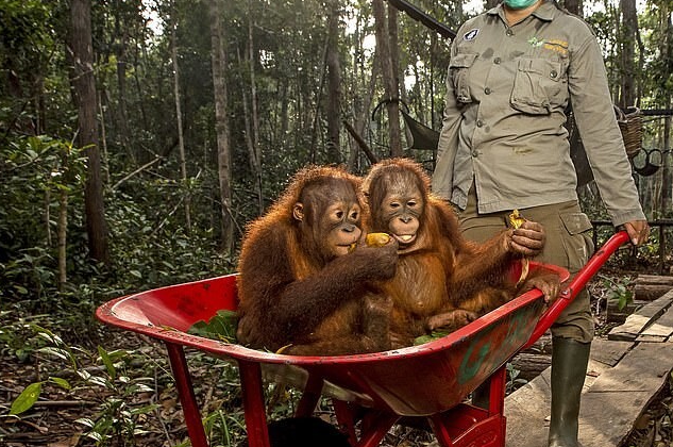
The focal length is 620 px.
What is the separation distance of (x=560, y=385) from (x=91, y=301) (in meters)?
4.40

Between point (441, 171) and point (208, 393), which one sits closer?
point (441, 171)

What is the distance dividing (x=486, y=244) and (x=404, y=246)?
298 millimetres

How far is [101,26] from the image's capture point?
44.4 feet

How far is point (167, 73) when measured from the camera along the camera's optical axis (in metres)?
22.0

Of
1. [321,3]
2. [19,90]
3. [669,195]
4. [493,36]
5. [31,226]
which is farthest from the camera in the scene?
[669,195]

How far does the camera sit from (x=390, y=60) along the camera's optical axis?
8522 mm

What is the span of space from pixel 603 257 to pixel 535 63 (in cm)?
81

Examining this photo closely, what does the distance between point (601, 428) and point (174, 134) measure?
18228 mm

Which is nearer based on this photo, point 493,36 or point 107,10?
point 493,36

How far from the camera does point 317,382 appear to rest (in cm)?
173

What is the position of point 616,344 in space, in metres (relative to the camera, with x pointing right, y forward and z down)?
(1.95, 4.18, 0.84)

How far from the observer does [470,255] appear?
6.96 feet

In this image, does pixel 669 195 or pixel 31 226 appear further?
pixel 669 195

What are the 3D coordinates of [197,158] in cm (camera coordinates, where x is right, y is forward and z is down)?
(-404, 1864, -194)

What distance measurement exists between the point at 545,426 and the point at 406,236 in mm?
1510

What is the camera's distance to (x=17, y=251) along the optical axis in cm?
633

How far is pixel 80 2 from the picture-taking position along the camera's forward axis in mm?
6307

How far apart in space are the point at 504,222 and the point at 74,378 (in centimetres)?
306

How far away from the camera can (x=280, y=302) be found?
5.56ft

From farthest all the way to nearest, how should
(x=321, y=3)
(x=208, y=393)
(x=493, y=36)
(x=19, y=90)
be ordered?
(x=321, y=3) > (x=19, y=90) > (x=208, y=393) > (x=493, y=36)

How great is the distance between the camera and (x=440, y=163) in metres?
2.74

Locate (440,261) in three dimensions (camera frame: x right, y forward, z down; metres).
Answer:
(0.36, 2.12, 0.13)
